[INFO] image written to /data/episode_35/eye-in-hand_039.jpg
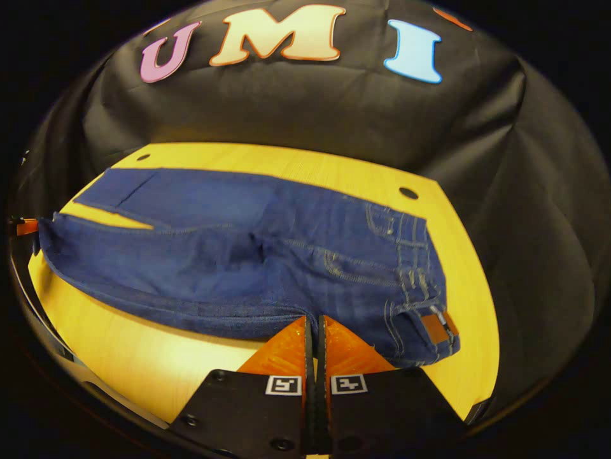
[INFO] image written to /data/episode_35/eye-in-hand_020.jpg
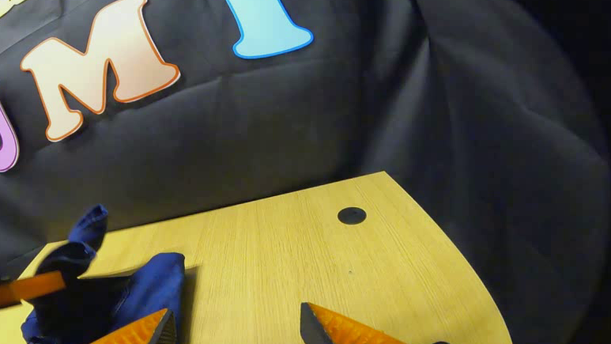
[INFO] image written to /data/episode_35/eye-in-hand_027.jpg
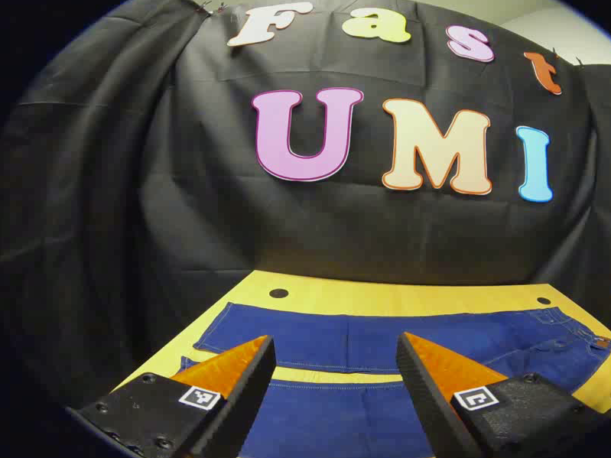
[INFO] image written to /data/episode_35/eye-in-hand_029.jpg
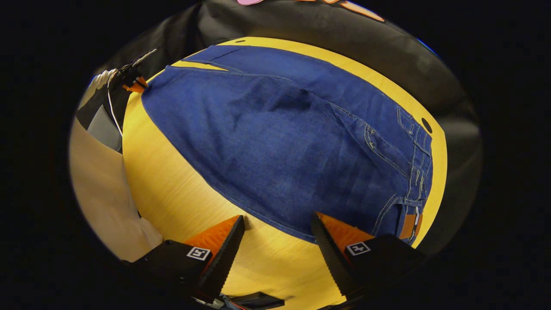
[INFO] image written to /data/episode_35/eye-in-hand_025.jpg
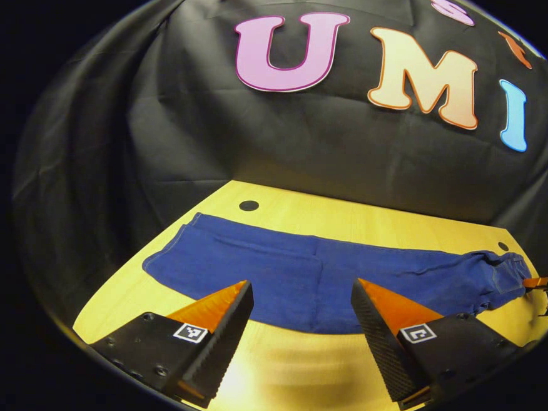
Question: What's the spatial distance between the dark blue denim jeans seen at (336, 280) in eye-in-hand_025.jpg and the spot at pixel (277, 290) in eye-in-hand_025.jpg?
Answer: 4.3 inches

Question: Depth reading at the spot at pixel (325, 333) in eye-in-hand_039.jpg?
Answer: 4.7 inches

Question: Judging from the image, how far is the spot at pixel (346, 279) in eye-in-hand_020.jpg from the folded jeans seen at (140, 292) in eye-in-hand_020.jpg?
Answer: 13.6 inches

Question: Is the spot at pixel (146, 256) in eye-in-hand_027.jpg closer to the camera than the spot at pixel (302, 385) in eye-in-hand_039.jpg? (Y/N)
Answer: N

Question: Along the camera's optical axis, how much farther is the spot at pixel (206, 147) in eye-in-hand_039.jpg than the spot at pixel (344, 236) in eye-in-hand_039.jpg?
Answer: 9.4 inches

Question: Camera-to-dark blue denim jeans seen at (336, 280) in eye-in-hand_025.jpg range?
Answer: 12.7 inches

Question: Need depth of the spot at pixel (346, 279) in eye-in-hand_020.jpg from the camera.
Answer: 14.5 inches

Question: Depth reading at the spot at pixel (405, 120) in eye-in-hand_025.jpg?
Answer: 15.0 inches

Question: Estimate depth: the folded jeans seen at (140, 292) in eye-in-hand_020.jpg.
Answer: 12.2 inches

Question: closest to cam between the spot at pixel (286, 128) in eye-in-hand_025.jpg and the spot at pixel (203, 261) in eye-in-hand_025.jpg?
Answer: the spot at pixel (203, 261) in eye-in-hand_025.jpg

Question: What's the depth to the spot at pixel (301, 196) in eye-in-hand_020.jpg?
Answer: 24.7 inches

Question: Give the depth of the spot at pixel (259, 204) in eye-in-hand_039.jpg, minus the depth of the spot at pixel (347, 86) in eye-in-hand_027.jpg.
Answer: -9.4 inches

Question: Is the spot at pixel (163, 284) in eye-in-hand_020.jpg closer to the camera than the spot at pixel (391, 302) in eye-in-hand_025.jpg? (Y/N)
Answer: N

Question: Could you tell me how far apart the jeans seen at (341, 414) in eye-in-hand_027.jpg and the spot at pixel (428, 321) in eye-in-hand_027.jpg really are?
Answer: 14.1 inches

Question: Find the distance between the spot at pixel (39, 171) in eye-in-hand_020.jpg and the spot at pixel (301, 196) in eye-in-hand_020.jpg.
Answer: 29.1 inches

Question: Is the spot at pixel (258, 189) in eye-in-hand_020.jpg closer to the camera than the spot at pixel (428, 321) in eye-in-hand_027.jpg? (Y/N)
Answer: N

